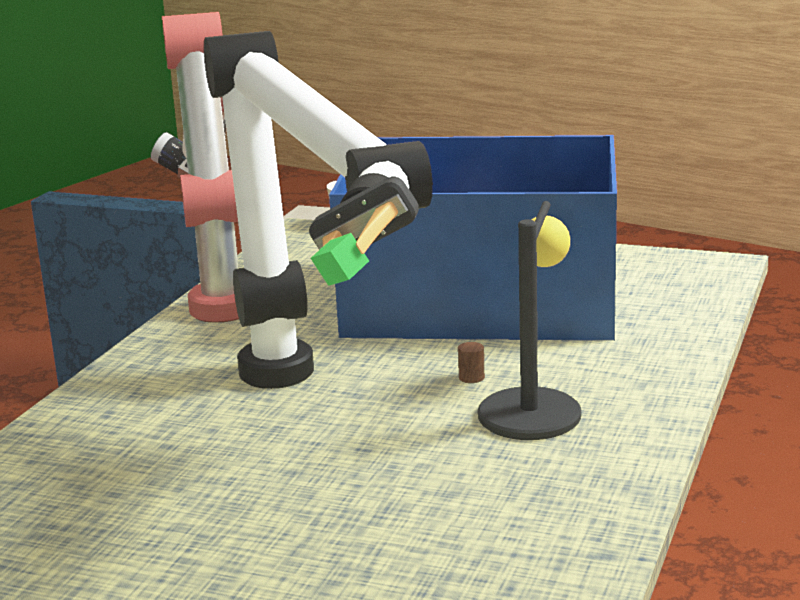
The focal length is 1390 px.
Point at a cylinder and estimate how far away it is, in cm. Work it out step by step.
Pixel: (471, 362)
Edge pixels: (471, 342), (471, 382)
Size in the image = 382 - 342 = 40 px
Real size: about 5.4 cm
Depth = focal length * real size / size in the image = 1390 * 5.4 / 40 = 187.7 cm
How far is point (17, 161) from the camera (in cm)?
573.4
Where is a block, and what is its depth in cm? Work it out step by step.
Pixel: (339, 259)
Edge pixels: (320, 272), (357, 248)
Size in the image = sqrt((357 - 320)^2 + (272 - 248)^2) = 44 px
Real size: about 4.5 cm
Depth = focal length * real size / size in the image = 1390 * 4.5 / 44 = 142.2 cm
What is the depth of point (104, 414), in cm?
183.9
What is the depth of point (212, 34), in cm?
207.1
